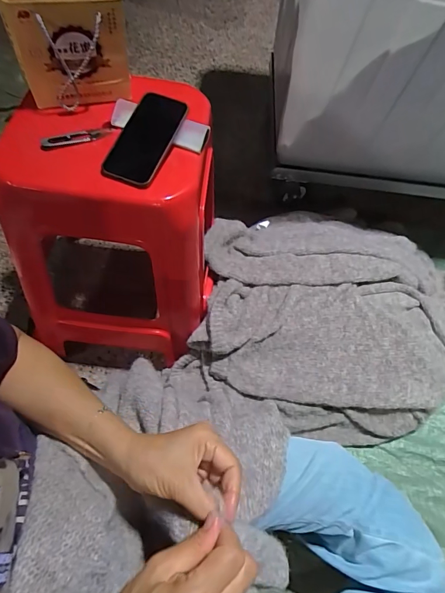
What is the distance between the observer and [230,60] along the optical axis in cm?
147.9

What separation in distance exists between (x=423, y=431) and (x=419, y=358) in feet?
0.711

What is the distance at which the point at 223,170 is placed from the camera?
132.2 cm

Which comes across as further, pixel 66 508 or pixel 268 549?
pixel 268 549

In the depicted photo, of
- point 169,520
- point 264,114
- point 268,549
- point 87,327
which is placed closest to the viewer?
point 169,520

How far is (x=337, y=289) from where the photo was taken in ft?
2.755

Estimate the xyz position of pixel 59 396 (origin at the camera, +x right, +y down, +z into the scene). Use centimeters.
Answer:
(-16.5, 10.1, 39.2)

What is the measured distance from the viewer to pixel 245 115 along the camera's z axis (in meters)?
1.278

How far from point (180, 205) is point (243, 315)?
1.055 ft

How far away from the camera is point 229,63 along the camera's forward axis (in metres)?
1.489

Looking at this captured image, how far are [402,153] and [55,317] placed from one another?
915 mm

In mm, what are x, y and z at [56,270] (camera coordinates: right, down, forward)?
(-417, -65, 970)

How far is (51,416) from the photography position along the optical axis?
15.46 inches

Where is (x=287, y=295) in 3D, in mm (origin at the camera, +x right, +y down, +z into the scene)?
(138, -3, 827)

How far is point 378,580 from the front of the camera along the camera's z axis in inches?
22.71

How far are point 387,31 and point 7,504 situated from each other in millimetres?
904

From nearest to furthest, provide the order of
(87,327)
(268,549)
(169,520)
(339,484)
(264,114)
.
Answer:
(169,520), (268,549), (339,484), (87,327), (264,114)

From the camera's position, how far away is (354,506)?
1.761ft

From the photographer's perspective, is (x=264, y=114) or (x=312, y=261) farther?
(x=264, y=114)

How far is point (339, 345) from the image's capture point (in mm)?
813

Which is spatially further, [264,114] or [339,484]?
[264,114]

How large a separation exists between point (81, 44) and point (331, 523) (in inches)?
29.43

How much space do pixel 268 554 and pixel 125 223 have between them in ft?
1.529
